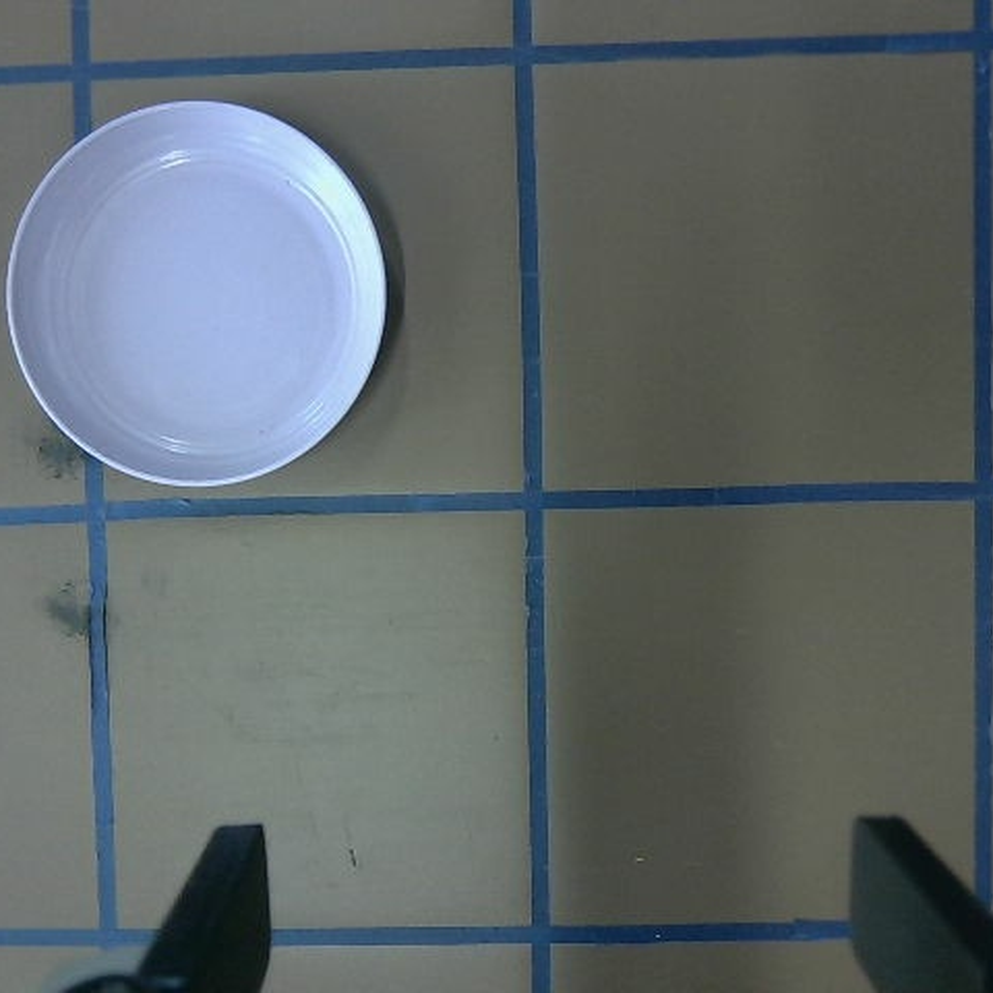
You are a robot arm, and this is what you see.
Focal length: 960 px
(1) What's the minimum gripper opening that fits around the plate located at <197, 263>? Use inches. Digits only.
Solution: 7.7
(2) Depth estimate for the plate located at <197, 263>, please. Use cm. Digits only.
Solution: 51.5
